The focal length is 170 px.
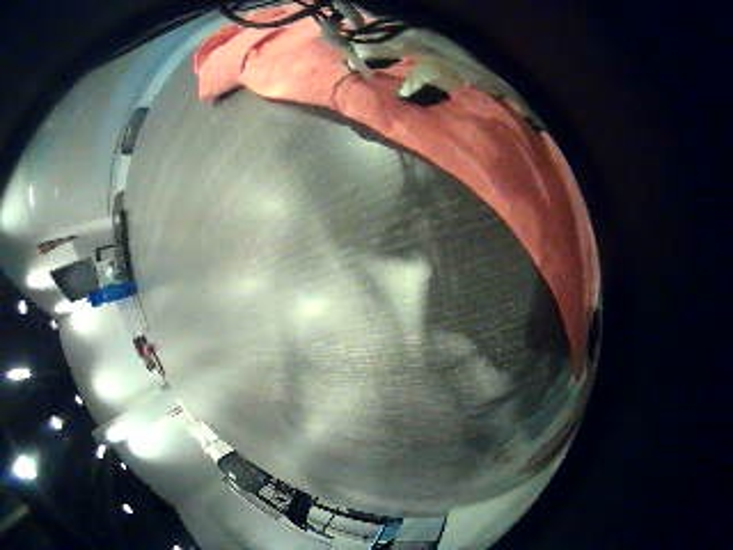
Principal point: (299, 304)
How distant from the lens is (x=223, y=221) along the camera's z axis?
0.108 m

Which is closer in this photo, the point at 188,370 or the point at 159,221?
the point at 159,221

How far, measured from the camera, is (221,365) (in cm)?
17.9

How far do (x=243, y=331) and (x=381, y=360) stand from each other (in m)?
0.099

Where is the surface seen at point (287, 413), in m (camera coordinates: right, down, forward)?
(-0.009, 0.095, 0.133)

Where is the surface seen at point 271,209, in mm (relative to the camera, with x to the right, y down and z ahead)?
(-14, -51, 84)

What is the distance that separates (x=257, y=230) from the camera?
9.3cm

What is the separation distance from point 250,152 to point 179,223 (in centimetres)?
12.2

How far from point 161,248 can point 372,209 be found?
27.9 centimetres

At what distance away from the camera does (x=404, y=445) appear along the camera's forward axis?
7.8 cm

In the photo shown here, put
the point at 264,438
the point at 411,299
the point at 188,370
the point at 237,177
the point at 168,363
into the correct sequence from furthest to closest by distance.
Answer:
1. the point at 168,363
2. the point at 188,370
3. the point at 264,438
4. the point at 237,177
5. the point at 411,299

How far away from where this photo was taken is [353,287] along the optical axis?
0.238ft

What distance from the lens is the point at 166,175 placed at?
15.3cm

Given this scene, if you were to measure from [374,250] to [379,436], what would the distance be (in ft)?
0.367

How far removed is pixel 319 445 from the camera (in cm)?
12.5

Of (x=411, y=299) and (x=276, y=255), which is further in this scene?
(x=276, y=255)

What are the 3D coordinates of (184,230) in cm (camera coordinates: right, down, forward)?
(-11.6, -7.6, 14.6)

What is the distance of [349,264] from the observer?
71 millimetres

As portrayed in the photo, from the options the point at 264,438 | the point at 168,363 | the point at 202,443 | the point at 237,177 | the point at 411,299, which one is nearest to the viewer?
the point at 411,299

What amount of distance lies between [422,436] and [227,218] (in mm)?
187

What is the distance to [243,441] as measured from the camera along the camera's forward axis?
254 millimetres

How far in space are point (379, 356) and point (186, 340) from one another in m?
0.265

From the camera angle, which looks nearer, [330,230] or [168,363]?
[330,230]
